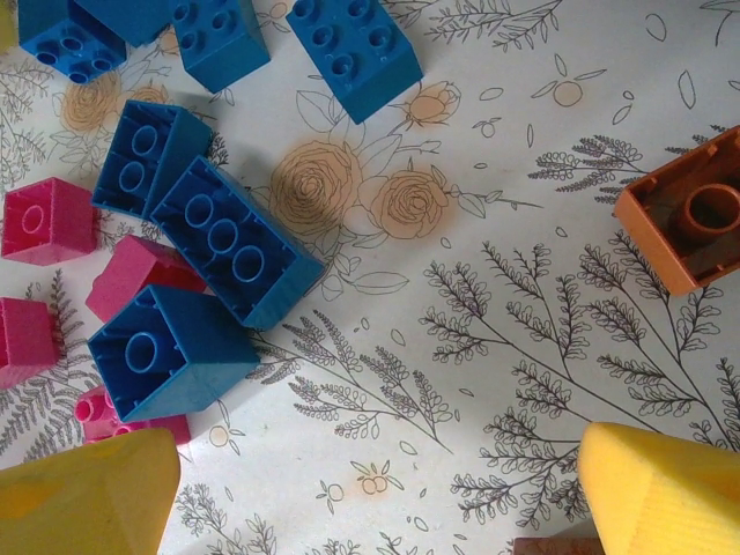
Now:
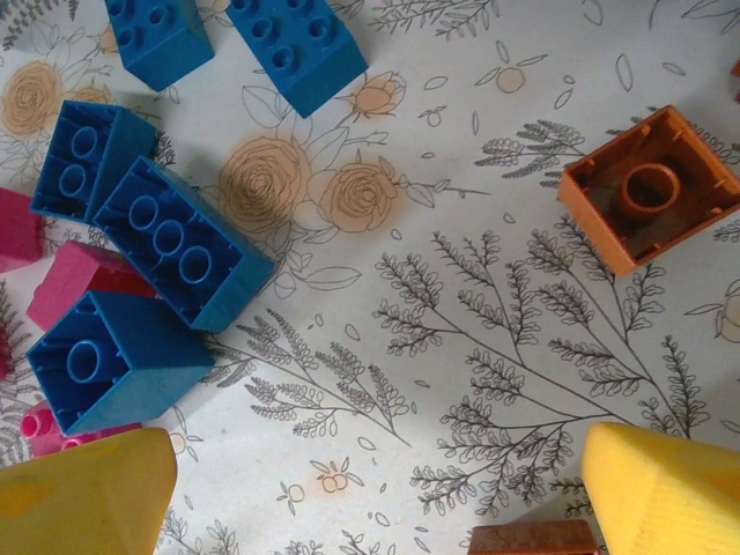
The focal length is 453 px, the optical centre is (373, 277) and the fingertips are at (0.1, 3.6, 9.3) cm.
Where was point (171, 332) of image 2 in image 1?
[223, 328]
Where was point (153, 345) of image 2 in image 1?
[206, 340]
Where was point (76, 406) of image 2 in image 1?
[133, 395]
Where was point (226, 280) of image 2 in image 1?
[278, 280]
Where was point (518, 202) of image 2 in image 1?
[571, 216]
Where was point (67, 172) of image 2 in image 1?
[127, 169]
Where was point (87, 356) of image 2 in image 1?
[144, 347]
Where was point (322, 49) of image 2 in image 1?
[381, 58]
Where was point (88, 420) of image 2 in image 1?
[144, 409]
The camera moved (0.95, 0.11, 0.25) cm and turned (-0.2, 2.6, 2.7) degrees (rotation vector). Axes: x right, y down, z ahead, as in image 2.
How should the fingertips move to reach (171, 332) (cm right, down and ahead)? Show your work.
In image 1: (223, 328)
Lens distortion: small
Without the rotation = (223, 328) rotated by (0.2, -2.6, -2.7) degrees = (202, 335)
Shift in x = 202 - 171 = 31 px
Pixels from centre = 202 - 373 = -171 px
Depth = (focal length * move right - pixels from centre * move ahead) / shift = (453 * 0.95 - (-171) * 0.25) / 31 = (430.35 - (-42.75)) / 31 = 473.1 / 31 = 15.3 cm
Right of the camera = (x - centre x) * depth / focal length = (171 - 373) * 15.3 / 453 = -6.8 cm
Down from the camera = (y - centre y) * depth / focal length = (332 - 277) * 15.3 / 453 = 1.9 cm
Offset = (right, down, depth) - fingertips = (-6.8, 1.9, 15.3) - (0.1, 3.6, 9.3) = (-6.9, -1.7, 6.0) cm
Would the fingertips close on that exact spot? no
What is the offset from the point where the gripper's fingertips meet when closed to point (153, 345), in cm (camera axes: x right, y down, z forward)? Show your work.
In image 1: (206, 340)
Lens distortion: small
Without the rotation = (206, 340) rotated by (0.2, -2.6, -2.7) degrees = (186, 348)
Shift in x = 186 - 153 = 33 px
Pixels from centre = 186 - 373 = -187 px
Depth = (focal length * move right - pixels from centre * move ahead) / shift = (453 * 0.95 - (-187) * 0.25) / 33 = (430.35 - (-46.75)) / 33 = 477.1 / 33 = 14.5 cm
Right of the camera = (x - centre x) * depth / focal length = (153 - 373) * 14.5 / 453 = -7.0 cm
Down from the camera = (y - centre y) * depth / focal length = (345 - 277) * 14.5 / 453 = 2.2 cm
Offset = (right, down, depth) - fingertips = (-7.0, 2.2, 14.5) - (0.1, 3.6, 9.3) = (-7.1, -1.4, 5.2) cm
Would the fingertips close on that exact spot? no
